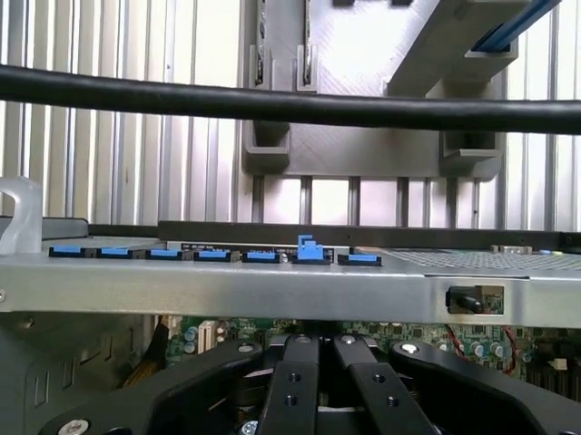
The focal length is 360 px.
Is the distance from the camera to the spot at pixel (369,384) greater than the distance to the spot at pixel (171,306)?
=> no
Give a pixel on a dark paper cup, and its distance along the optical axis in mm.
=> dark paper cup not found
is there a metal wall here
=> yes
